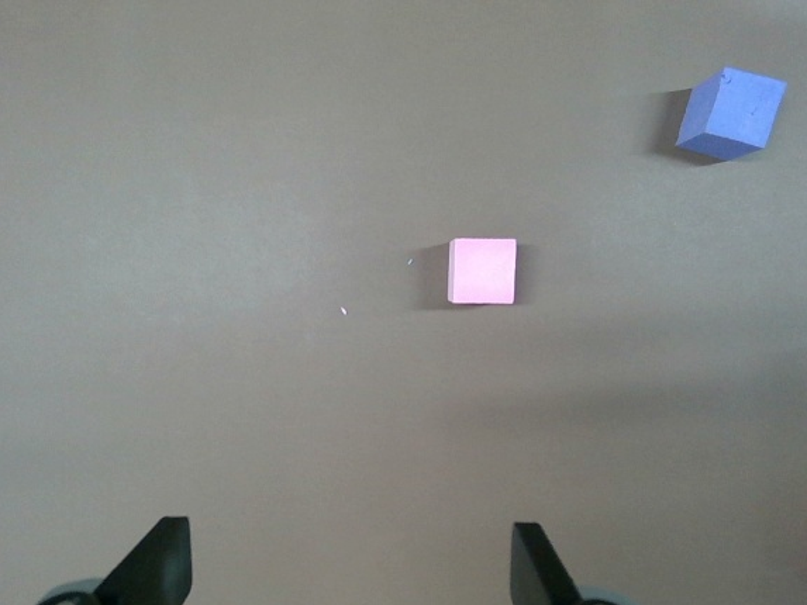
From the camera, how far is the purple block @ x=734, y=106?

~510 mm

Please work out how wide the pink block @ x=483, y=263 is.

~63 mm

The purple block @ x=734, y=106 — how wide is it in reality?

~79 mm

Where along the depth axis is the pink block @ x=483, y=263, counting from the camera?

~531 mm

